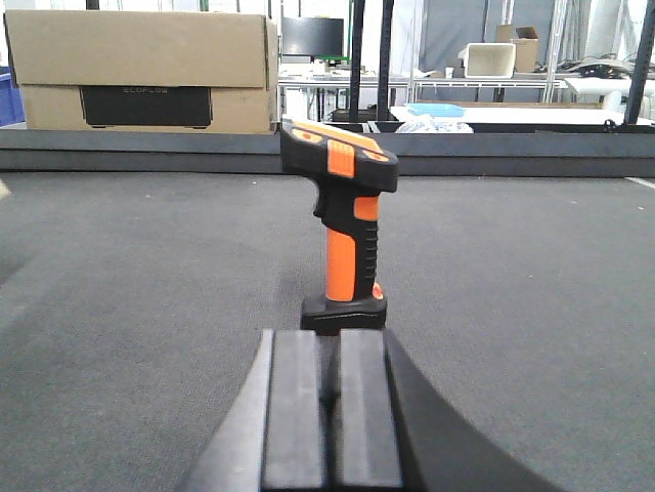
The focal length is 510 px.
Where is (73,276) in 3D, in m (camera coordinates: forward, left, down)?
(0.540, 0.273, 0.049)

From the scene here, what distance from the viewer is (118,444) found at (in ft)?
1.03

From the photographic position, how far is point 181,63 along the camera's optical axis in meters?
0.94

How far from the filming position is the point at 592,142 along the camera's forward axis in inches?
38.17

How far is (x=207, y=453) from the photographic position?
0.08m

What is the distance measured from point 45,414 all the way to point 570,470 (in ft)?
1.10

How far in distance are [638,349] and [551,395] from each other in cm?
11.4

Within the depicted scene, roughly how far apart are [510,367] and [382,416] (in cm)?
34.7

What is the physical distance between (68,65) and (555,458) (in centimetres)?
98.5

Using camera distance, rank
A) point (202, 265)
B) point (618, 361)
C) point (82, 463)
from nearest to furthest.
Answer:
point (82, 463)
point (618, 361)
point (202, 265)

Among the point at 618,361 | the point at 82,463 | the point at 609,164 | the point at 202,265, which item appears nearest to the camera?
the point at 82,463

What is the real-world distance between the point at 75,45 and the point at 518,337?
2.957 feet

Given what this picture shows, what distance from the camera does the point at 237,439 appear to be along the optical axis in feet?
0.27

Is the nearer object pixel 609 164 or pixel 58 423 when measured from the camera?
pixel 58 423

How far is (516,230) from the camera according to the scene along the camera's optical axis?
2.285 feet

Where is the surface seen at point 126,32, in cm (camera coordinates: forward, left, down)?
(91.9, 36.8, -36.1)

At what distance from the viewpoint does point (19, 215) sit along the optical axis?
73.1 cm

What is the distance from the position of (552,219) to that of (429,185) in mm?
238

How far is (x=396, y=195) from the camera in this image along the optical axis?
2.795ft

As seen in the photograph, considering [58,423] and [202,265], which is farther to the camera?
[202,265]

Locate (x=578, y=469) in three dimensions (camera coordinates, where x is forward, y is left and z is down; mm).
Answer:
(300, -148, 141)

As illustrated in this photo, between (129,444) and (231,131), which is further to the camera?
(231,131)

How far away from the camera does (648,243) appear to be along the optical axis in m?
0.65
